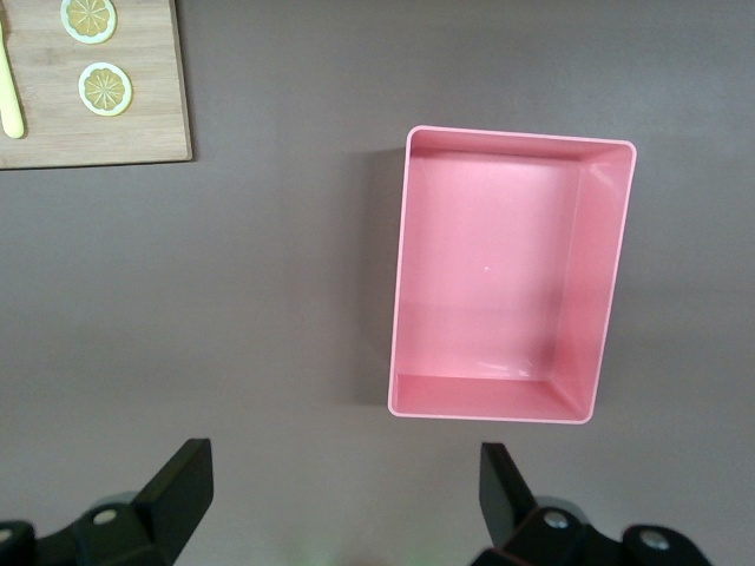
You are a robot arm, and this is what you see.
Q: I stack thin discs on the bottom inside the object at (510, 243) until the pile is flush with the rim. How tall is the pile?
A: About 9.7 centimetres
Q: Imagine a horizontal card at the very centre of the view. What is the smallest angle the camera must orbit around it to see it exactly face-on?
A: About 11 deg
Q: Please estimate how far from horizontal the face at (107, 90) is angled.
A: About 0 deg
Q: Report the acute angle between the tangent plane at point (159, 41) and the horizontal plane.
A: About 2 deg
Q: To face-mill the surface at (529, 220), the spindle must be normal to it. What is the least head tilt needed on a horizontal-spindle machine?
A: About 89 deg
